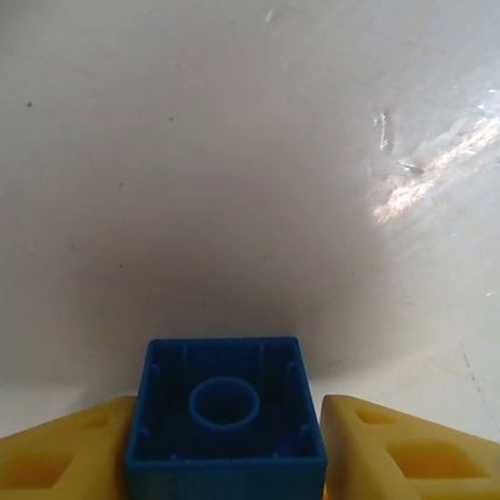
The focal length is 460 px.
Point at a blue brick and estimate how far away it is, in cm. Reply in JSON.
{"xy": [192, 471], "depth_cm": 6.8}
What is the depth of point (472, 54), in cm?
7.4
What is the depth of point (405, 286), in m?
0.093
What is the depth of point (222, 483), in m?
0.069
